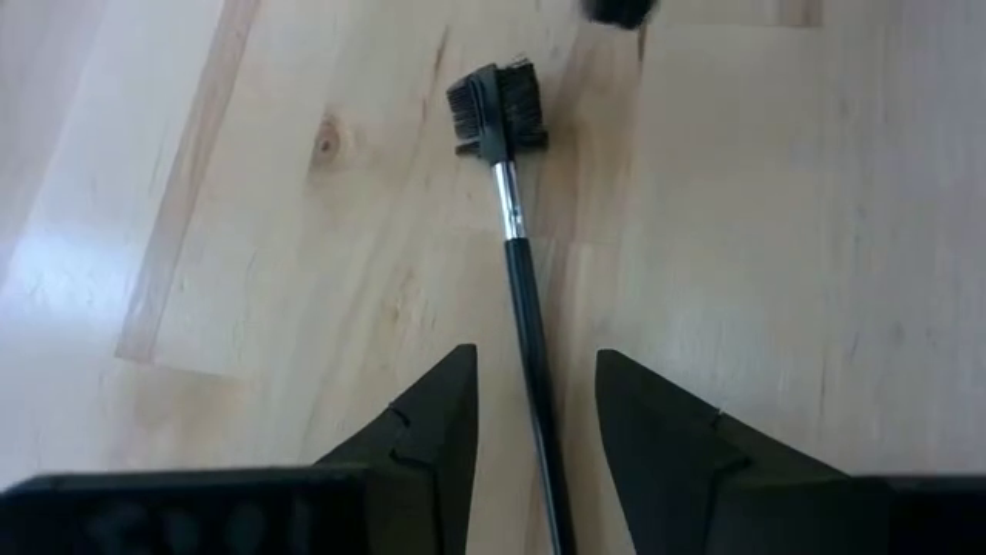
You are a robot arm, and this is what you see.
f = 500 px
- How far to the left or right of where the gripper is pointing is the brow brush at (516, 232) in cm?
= 0.5 to the left
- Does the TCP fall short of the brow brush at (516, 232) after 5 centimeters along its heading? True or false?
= false
